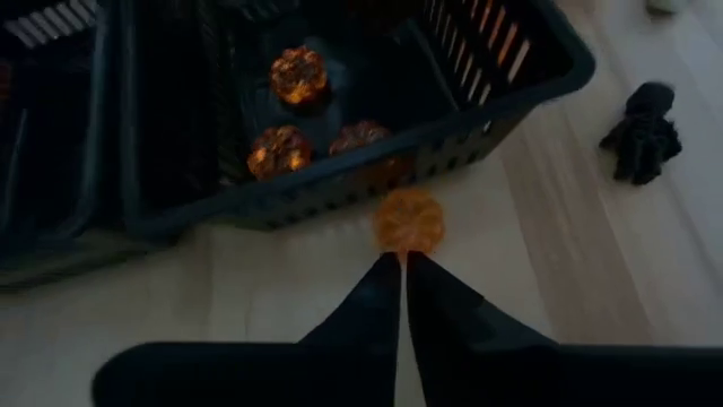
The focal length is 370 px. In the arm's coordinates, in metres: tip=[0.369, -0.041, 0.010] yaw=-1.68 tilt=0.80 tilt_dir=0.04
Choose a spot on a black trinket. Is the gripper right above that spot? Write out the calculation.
Black trinket: pixel (642, 133)
Going straight down, the gripper lands at: (402, 281)
Gap right in the image ≈ 0.081 m
Gap up in the image ≈ 0.043 m
Image right, in the arm's axes = (cos(yaw), sin(yaw)) = (cos(-1.68), sin(-1.68)) = (-0.109, -0.994)
Image up, in the arm's axes = (-sin(yaw), cos(yaw)) = (0.994, -0.109)
Move = gap right · image right + gap up · image up = 0.081 · (-0.109, -0.994) + 0.043 · (0.994, -0.109) = (0.034, -0.085) m
Goal = tip + move = (0.369, -0.041) + (0.034, -0.085) = (0.403, -0.126) m
Distance to move = √(0.034² + (-0.085)²) = 0.092 m
Lined up (within 0.02 m)? 0.092 ≥ 0.02, so no
